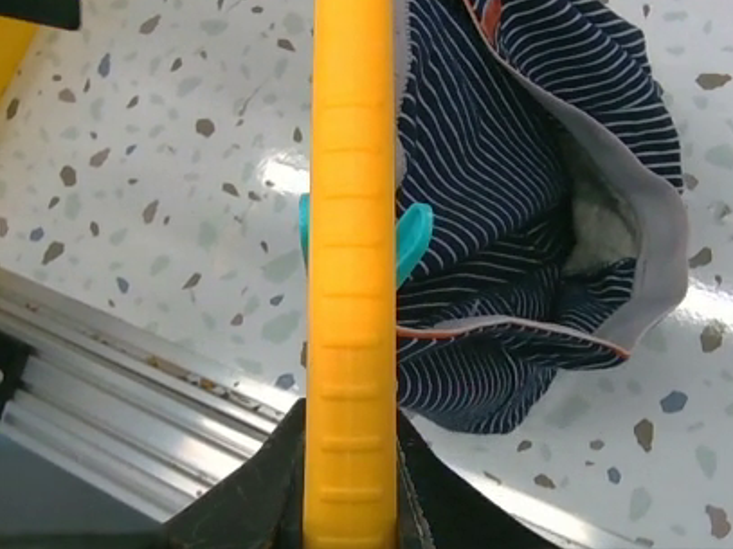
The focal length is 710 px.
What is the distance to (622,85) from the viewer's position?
363mm

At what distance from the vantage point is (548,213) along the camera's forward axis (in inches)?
15.12

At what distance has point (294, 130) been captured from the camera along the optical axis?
1.790ft

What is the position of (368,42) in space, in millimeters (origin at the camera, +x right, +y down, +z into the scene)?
(0, -30, 95)

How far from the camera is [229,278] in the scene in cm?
54.0

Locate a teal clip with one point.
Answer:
(406, 238)

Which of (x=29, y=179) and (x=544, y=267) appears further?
(x=29, y=179)

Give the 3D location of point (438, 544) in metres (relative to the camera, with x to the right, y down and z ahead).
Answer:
(0.008, 0.029, 0.073)

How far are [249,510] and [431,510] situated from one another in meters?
0.022

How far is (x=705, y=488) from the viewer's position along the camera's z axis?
16.17 inches

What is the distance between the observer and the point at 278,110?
553mm

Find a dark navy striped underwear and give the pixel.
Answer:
[523,211]

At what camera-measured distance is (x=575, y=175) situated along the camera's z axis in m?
0.388

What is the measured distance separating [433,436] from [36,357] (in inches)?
13.56

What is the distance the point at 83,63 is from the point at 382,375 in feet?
2.056

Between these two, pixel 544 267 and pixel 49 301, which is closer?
pixel 544 267

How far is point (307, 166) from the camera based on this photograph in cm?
53.7

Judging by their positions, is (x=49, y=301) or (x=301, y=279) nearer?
(x=301, y=279)

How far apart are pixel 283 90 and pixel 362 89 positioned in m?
0.481
